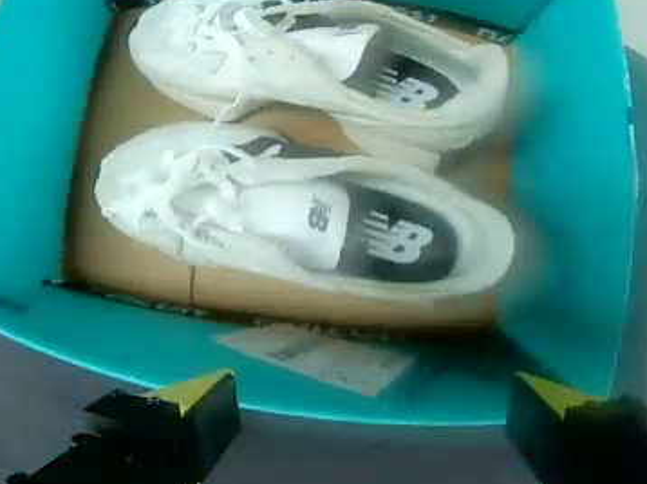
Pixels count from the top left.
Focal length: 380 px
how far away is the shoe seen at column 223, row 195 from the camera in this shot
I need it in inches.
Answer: Roughly 7.6 inches from the viewpoint.
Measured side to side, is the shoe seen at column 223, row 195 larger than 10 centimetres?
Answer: No
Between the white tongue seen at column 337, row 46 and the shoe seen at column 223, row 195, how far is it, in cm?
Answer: They're about 10.4 centimetres apart.
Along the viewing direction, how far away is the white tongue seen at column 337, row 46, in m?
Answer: 0.194 metres, roughly.
